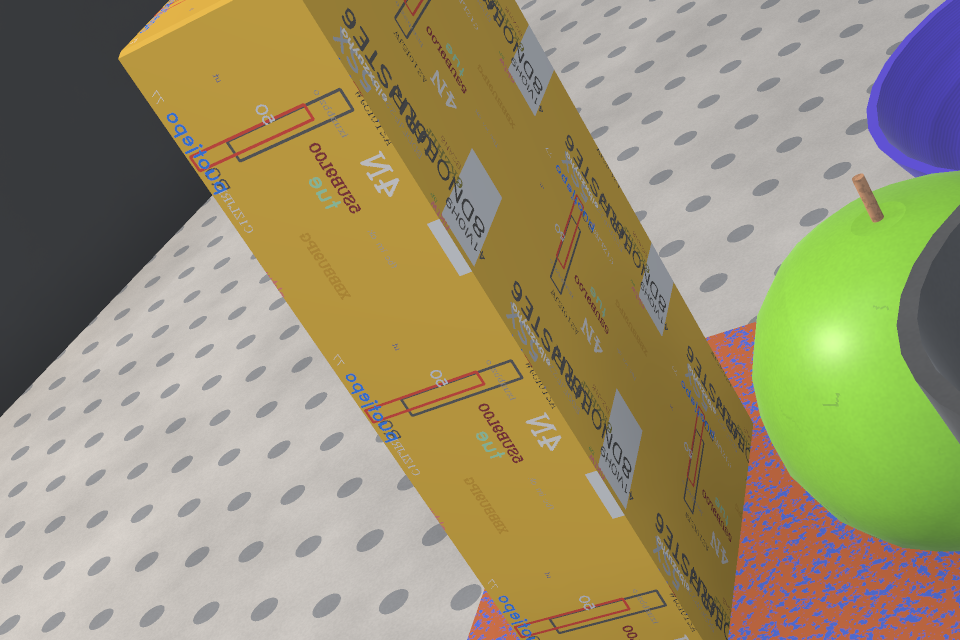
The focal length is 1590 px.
Which is at a greater distance from the camera, pixel x=728, y=573 or pixel x=933, y=486? Format: JSON
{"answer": "pixel x=728, y=573"}

Which is at a greater distance from the camera, pixel x=561, y=329 or pixel x=746, y=381? Format: JSON
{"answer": "pixel x=746, y=381"}

Which is at a greater distance from the camera, pixel x=794, y=249 or pixel x=651, y=255? Format: JSON
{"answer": "pixel x=651, y=255"}

distance camera pixel x=797, y=593
In inches, please. Roughly is fine. Format: JSON
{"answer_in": 14}

Length of the straight line joining pixel x=933, y=486 and pixel x=746, y=381, in inches? Roughly is fine. Format: JSON
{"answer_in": 5}

In three-dimensional space, how far apart are pixel x=561, y=329 and pixel x=651, y=255, in inches? Roughly is fine. Format: JSON
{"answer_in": 3}

